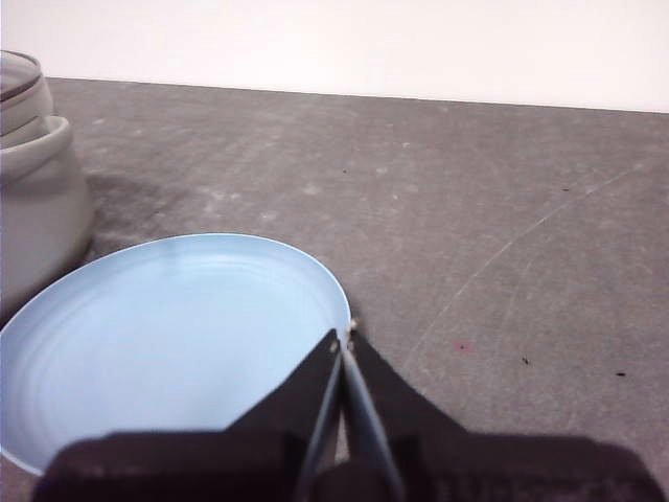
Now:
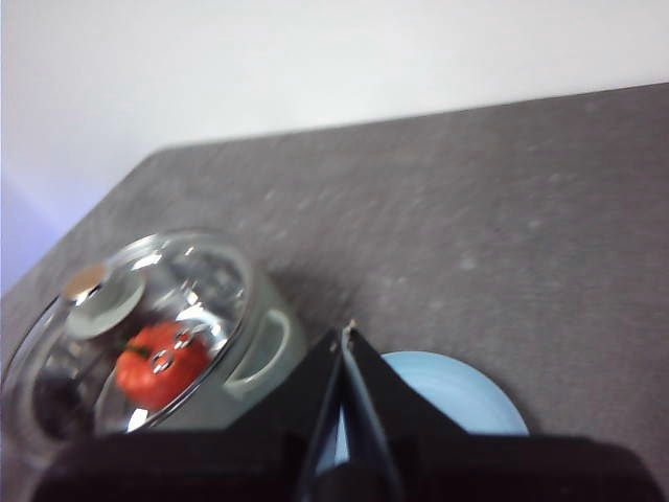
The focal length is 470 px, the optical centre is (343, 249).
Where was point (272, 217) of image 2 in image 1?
[96, 136]
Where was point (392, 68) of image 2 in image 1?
[268, 37]
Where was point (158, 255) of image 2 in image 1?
out of view
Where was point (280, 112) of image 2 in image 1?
[139, 60]
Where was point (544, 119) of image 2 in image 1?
[402, 110]
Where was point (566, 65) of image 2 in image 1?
[426, 71]
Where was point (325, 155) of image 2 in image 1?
[179, 103]
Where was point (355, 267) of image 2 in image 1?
[184, 181]
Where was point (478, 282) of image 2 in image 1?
[317, 203]
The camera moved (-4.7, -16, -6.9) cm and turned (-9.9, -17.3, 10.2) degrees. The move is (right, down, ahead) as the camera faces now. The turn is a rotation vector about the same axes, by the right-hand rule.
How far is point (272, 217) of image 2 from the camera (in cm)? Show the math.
Match in image 1: (96, 136)
Lens distortion: small
Corrected for the turn = (96, 136) rotated by (9.9, 17.3, -10.2) degrees = (228, 95)
Disparity in y = 95 - 217 = -122 px
Pixels from centre = 95 - 249 = -154 px
Depth = (focal length · move down - pixels from centre · move ahead) / disparity = (470 · (-16) - (-154) · (-6.9)) / (-122) = (-7520 - 1062.6) / (-122) = -8582.6 / (-122) = 70.3 cm
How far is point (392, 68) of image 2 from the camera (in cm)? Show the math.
Match in image 1: (268, 37)
Lens distortion: small
Corrected for the turn = (268, 37) rotated by (9.9, 17.3, -10.2) degrees = (363, -60)
Disparity in y = -60 - 68 = -128 px
Pixels from centre = -60 - 249 = -309 px
Depth = (focal length · move down - pixels from centre · move ahead) / disparity = (470 · (-16) - (-309) · (-6.9)) / (-128) = (-7520 - 2132.1) / (-128) = -9652.1 / (-128) = 75.4 cm
